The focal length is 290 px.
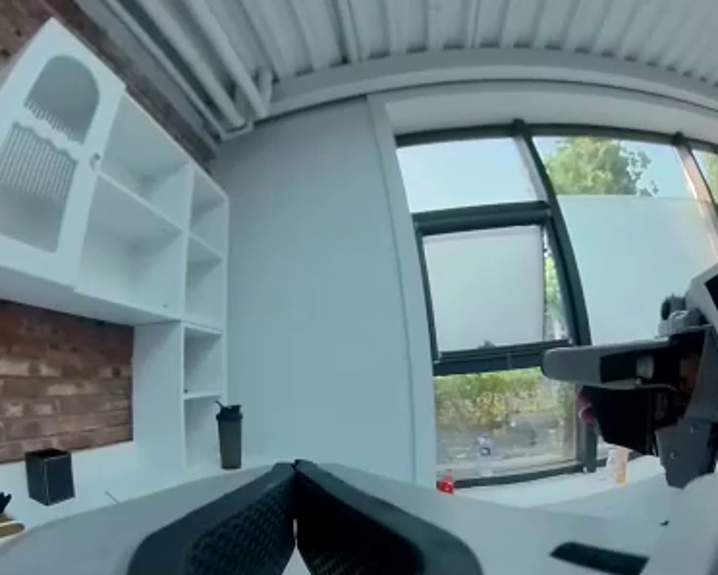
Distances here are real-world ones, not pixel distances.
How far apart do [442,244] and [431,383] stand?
0.90 metres

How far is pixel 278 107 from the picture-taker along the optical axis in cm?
172.0

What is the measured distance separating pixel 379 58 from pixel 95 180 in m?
1.90

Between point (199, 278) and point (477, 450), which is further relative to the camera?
point (477, 450)

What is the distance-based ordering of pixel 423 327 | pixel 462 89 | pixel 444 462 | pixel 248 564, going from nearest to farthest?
pixel 248 564 → pixel 423 327 → pixel 444 462 → pixel 462 89

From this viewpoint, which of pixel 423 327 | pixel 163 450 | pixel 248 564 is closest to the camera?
pixel 248 564

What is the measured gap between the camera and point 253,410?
1.27 meters

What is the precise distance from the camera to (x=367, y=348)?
52.74 inches

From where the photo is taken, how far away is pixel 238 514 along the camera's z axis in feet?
0.20

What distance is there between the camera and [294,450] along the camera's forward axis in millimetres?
1211

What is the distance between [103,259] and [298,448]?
114.1 cm

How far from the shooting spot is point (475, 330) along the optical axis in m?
1.69

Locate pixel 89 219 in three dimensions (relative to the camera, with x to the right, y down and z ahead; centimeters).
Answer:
(-82.3, -24.5, 67.0)

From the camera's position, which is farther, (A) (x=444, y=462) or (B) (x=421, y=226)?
(B) (x=421, y=226)

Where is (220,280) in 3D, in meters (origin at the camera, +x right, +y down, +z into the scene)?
(-0.574, -0.037, 1.141)

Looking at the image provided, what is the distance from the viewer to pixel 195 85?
1.27 m

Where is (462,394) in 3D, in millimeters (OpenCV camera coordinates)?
(587, 575, 1583)

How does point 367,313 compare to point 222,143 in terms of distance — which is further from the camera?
point 222,143

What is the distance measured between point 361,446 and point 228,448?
0.63 meters

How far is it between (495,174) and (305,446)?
200.6cm

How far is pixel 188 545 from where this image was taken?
43 millimetres

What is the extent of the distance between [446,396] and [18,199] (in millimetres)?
1865

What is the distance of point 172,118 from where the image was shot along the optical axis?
1320 mm
